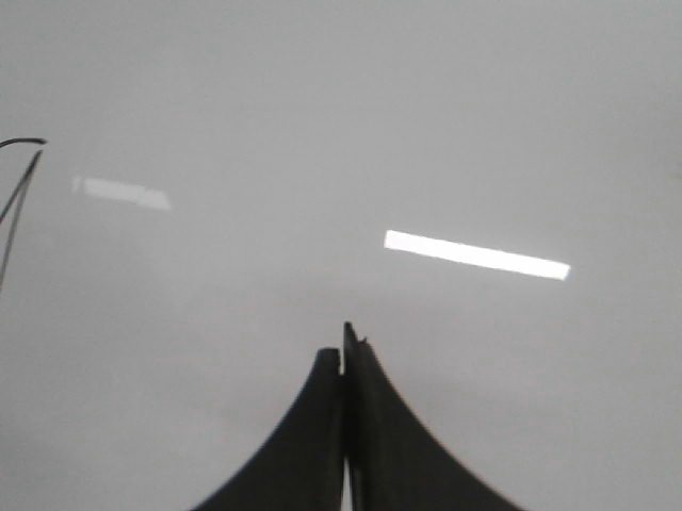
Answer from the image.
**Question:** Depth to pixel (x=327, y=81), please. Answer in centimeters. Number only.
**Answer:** 35.7

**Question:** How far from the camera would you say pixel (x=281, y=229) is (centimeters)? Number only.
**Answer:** 35.2

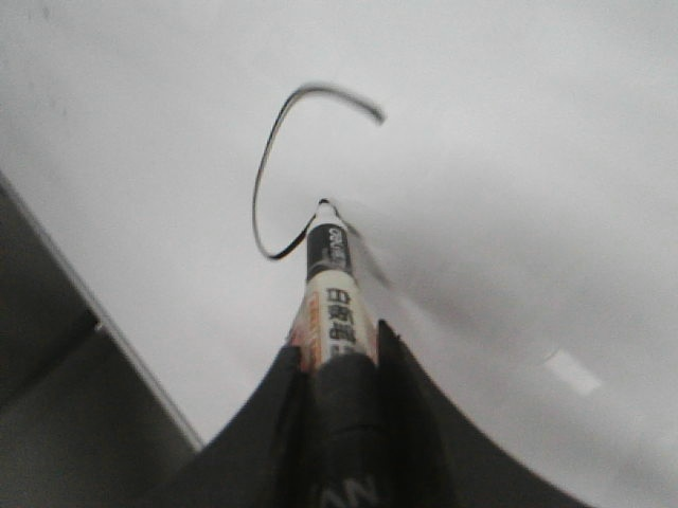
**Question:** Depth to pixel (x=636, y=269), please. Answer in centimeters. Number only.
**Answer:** 13.4

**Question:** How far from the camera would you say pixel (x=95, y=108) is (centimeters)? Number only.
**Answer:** 32.0

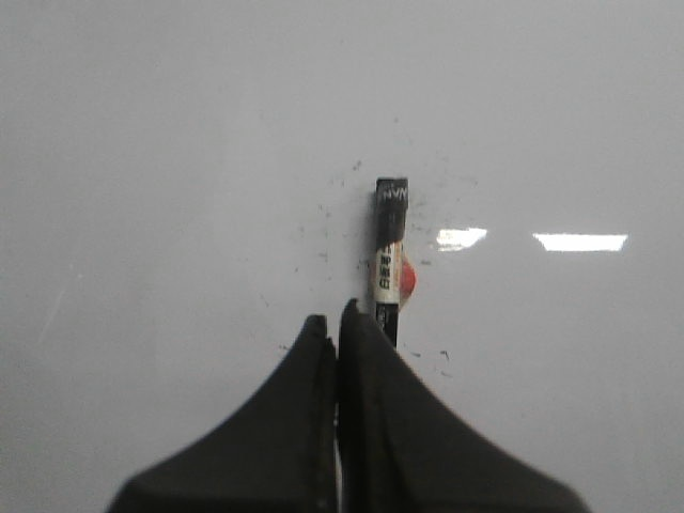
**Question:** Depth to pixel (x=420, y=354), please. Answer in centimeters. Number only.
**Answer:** 33.9

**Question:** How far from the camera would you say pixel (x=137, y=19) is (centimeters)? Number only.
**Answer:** 38.3

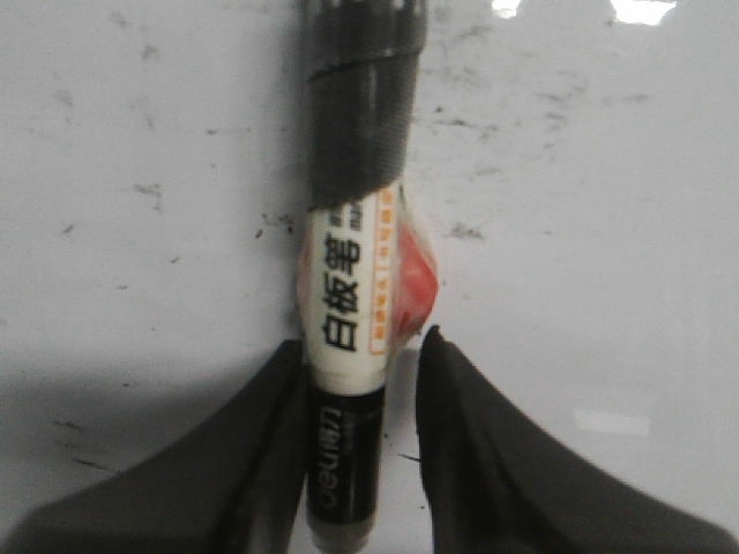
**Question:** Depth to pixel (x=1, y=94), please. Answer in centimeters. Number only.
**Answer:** 11.6

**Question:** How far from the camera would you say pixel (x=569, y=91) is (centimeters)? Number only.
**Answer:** 11.1

